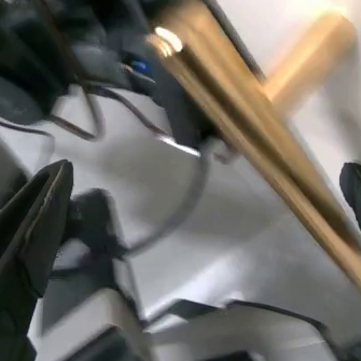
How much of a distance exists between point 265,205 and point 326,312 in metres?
0.260

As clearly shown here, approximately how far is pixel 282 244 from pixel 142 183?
1.283ft

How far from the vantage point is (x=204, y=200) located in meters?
0.792

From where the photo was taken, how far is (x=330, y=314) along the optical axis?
0.721m

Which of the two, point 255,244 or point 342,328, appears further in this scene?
point 255,244

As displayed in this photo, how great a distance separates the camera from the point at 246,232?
912mm

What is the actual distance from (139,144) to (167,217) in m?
0.226

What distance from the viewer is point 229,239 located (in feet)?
3.030

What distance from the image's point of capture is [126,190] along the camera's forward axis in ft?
2.472

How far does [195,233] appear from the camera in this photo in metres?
0.881

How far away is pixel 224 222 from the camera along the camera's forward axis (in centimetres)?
86.9

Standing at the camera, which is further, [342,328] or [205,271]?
[205,271]

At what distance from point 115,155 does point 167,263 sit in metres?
0.398

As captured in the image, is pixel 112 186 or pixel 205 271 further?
pixel 205 271

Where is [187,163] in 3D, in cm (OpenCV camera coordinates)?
(1.4, -3.5, 72.5)

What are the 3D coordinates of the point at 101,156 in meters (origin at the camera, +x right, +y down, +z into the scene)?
(-0.149, -0.045, 0.677)

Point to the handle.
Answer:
[271, 149]

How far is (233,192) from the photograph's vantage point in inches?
30.96
